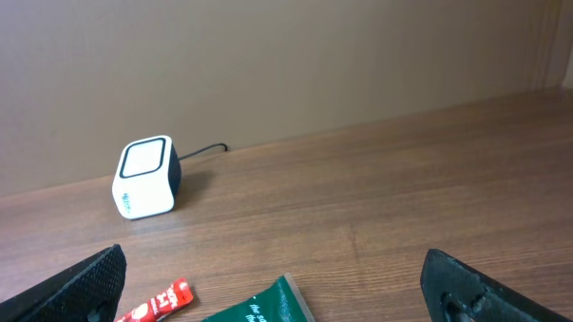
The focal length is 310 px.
* **the white barcode scanner at (148, 171) lateral position vs fingertips:** left 194 mm
* **the small red-and-white packet at (174, 298) lateral position vs fingertips:** left 102 mm
* **the small red-and-white packet at (174, 298) above/below tool axis (wrist cam):** down 196 mm
